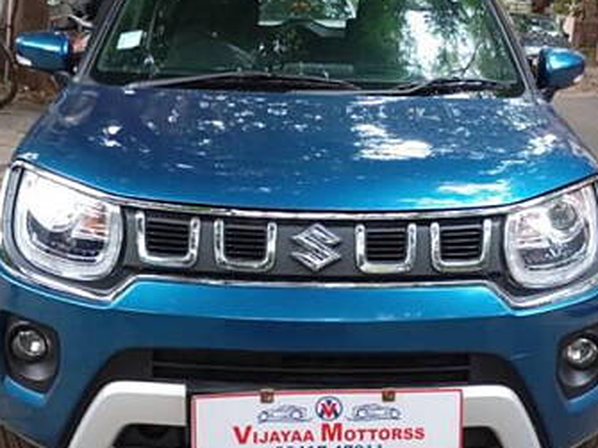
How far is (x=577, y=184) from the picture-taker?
290cm

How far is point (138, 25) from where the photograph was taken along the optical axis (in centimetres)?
399

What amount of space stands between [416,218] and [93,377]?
0.91 m

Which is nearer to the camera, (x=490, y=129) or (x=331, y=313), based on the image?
(x=331, y=313)

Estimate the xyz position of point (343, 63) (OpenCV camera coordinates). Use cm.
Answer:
(16, -59, 384)

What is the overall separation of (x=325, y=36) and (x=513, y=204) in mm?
1462

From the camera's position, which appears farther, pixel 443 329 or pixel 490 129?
pixel 490 129

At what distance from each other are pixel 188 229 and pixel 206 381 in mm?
386

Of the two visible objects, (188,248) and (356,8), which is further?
(356,8)

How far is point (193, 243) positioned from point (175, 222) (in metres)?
0.07

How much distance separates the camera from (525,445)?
108 inches

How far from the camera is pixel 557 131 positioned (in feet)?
10.8

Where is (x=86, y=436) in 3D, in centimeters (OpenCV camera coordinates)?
(-55, 55, 270)

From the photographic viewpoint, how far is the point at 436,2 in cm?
416

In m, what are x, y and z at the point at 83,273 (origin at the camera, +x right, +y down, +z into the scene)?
(-0.55, 0.13, 2.69)

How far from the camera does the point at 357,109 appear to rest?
3.30 m

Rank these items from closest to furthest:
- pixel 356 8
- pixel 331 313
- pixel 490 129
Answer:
pixel 331 313 → pixel 490 129 → pixel 356 8

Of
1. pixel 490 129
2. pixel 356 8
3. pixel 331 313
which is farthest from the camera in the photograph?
pixel 356 8

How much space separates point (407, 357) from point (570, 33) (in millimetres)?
28501

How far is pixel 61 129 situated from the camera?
3.15 metres

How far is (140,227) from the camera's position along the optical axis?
2.67 metres

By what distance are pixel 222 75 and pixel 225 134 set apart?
648mm

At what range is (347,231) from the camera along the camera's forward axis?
2.64m
